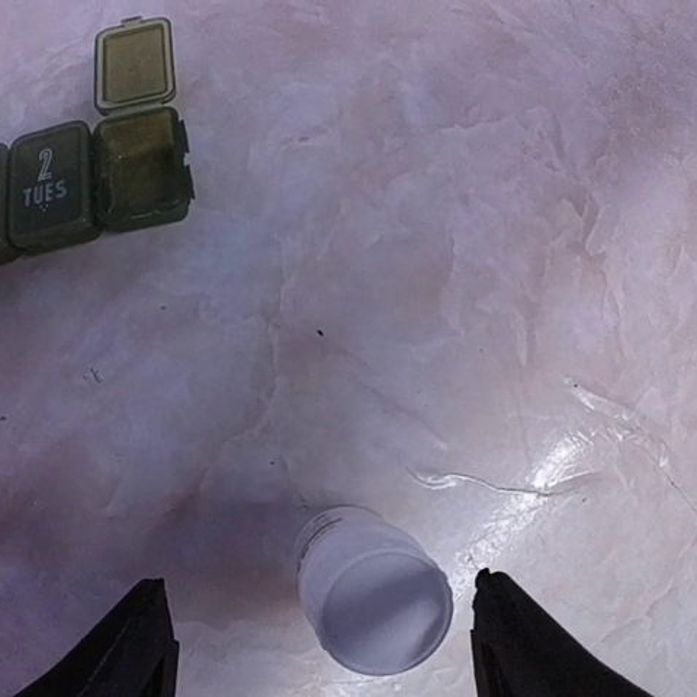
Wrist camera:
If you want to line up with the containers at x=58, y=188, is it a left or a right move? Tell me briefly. Hmm, left.
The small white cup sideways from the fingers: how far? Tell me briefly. Estimate: 1.0 cm to the right.
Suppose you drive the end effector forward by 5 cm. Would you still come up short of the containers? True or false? True.
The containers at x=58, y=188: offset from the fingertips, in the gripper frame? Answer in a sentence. It's 8.0 cm to the left, 7.1 cm up and 8.3 cm forward in the gripper's frame.
